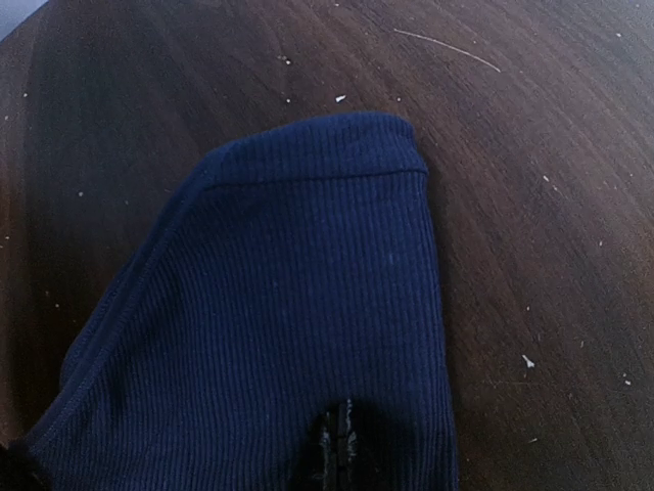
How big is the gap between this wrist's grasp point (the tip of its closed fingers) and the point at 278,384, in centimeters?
2.2

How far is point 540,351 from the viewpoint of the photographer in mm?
99

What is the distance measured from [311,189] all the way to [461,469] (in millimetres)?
102

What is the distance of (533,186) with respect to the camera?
117 millimetres

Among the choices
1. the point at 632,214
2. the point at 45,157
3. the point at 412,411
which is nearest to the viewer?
the point at 412,411

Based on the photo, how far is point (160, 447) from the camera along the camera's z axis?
0.087m

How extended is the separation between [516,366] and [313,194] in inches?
3.42

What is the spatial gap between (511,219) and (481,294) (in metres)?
0.030

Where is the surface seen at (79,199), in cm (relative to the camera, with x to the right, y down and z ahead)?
(-11.7, -2.0, 13.0)

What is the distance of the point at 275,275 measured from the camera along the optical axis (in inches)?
3.99

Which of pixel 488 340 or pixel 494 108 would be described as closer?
pixel 488 340

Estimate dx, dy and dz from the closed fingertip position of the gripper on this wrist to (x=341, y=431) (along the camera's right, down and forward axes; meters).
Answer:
(0.001, -0.001, -0.003)

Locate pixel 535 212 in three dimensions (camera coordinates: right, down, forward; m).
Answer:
(0.076, -0.012, 0.114)

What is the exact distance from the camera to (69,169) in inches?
5.37

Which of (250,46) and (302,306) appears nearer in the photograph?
(302,306)

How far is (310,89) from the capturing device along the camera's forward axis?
0.137m

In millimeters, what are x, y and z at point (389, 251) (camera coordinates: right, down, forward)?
(17, 2, 100)

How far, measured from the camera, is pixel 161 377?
94mm

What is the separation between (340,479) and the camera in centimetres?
7.9

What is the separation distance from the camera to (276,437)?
8.9cm

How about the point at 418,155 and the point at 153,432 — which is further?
the point at 418,155

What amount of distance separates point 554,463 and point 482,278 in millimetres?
73

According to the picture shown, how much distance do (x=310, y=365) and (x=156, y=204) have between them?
0.086 m

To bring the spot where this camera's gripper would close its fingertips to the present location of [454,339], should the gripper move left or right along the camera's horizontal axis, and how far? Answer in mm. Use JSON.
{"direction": "right", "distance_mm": 37}

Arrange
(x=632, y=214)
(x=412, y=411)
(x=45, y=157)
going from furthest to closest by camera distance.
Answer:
(x=45, y=157) > (x=632, y=214) > (x=412, y=411)

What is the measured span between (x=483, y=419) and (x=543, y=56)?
0.171 meters

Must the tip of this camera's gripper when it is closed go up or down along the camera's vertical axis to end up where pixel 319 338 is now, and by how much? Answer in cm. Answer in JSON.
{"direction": "up", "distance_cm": 2.8}
